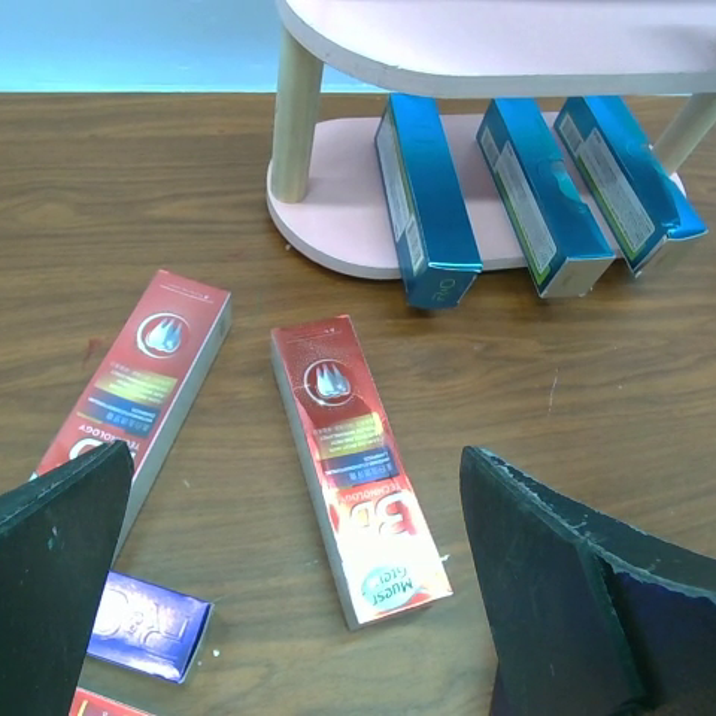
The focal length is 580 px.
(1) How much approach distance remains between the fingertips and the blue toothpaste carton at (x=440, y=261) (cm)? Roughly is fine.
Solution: Roughly 24 cm ahead of the tips.
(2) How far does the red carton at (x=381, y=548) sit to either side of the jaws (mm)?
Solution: It comes to 40 mm right.
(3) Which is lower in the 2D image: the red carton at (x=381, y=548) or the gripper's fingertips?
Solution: The red carton at (x=381, y=548) is lower in the 2D image.
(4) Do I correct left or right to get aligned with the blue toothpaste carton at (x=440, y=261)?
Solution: Right, as far as I can tell.
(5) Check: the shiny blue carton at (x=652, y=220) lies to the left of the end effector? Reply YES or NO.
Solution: NO.
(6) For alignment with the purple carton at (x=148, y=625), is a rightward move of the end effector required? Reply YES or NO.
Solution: NO.
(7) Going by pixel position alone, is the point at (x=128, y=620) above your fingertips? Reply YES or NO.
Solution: NO.
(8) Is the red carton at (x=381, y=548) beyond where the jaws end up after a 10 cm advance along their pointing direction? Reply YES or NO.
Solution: NO.
